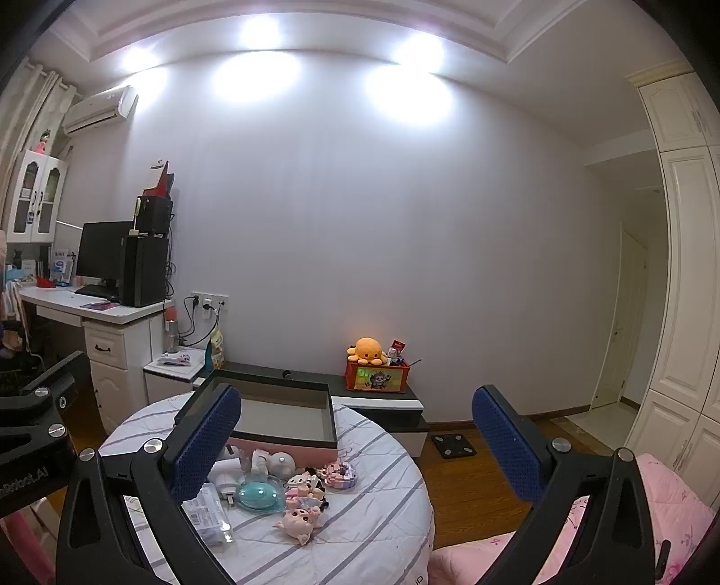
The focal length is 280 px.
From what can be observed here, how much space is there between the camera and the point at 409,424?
134.5 centimetres

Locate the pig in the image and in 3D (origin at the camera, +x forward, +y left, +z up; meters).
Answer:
(302,522), at (0.257, 0.063, -0.257)

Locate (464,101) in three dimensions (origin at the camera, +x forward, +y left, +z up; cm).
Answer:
(149.1, -80.8, 151.9)

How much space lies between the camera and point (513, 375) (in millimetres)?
1833

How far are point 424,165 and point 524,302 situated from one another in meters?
1.183

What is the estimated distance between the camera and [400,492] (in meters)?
0.362

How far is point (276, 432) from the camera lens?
0.479m

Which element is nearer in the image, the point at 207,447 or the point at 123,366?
the point at 207,447

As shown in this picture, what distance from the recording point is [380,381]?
1.447 m

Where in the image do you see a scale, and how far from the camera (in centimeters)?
(452,446), 157.8 centimeters

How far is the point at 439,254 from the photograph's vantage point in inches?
63.55

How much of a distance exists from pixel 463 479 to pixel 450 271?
4.095 feet

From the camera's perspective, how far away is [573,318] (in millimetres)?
1860

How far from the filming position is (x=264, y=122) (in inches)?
53.09

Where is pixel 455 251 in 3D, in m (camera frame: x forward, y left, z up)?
(1.627, -0.632, 0.354)

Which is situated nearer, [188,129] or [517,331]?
[188,129]

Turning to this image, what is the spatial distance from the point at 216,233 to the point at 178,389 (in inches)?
34.55

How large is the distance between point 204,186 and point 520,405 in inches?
109.11

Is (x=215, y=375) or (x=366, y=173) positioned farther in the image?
(x=366, y=173)
